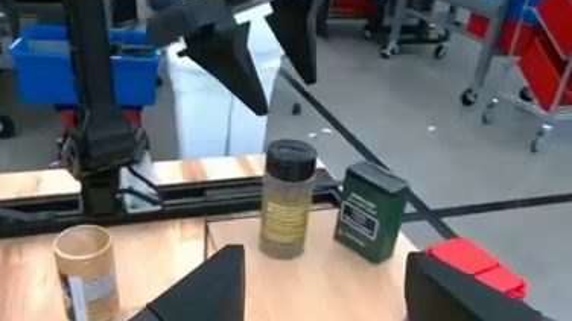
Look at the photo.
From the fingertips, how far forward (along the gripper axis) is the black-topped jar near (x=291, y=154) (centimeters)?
31.0
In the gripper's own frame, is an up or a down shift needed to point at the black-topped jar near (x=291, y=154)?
down
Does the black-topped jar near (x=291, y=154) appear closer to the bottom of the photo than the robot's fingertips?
no
